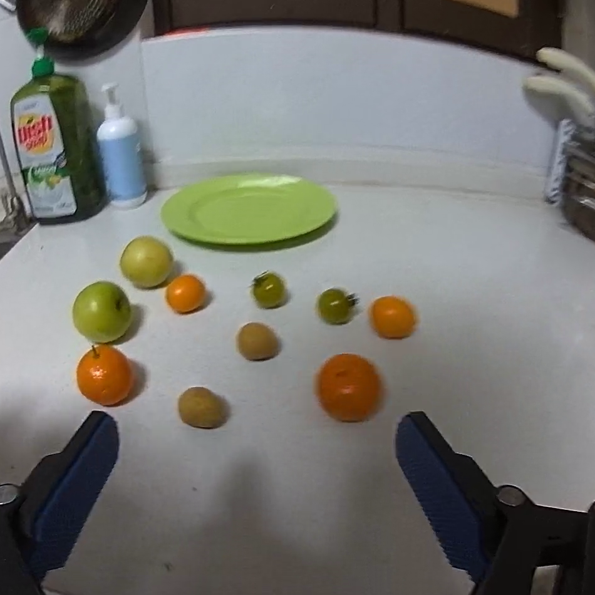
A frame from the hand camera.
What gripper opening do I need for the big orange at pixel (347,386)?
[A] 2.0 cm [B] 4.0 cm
[B]

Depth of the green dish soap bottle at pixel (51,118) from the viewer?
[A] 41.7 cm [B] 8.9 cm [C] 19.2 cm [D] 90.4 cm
[A]

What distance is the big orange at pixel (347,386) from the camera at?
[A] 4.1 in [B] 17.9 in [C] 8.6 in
[C]

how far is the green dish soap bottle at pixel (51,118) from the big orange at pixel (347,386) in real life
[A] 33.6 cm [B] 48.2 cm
[B]

